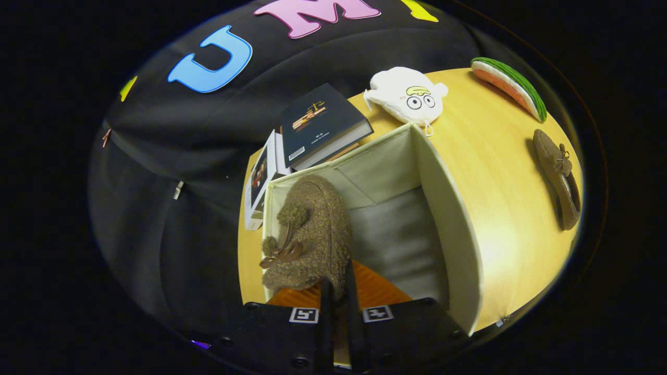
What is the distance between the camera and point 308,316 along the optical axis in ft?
0.198

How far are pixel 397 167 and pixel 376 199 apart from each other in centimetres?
9.1

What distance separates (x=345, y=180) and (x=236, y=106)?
1.953 feet

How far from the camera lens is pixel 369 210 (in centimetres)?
29.6

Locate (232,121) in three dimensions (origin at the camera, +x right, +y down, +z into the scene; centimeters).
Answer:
(-42.1, -33.3, 52.2)

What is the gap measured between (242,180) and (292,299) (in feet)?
2.837

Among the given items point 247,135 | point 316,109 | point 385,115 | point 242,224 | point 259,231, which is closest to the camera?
point 316,109

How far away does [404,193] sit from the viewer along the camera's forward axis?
10.76 inches

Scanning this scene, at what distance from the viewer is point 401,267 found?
23.4 cm

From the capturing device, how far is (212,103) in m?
0.423

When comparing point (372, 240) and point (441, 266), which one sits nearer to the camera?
point (441, 266)

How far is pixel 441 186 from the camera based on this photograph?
5.43 inches

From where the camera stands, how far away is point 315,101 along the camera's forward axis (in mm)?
348

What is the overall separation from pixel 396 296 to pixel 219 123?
77.6 cm

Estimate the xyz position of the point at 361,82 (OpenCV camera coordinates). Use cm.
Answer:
(8.8, -47.8, 50.2)

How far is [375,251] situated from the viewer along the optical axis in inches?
10.41

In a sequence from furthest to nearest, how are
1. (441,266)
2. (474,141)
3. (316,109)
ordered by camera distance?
(316,109), (474,141), (441,266)

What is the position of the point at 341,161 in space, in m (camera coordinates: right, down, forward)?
(0.003, -0.040, 0.180)

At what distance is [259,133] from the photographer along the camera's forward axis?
615 mm

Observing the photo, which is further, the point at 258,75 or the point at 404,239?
the point at 258,75

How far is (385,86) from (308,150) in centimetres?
22.4

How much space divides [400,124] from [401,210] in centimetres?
23.7

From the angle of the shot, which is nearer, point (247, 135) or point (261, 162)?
point (261, 162)
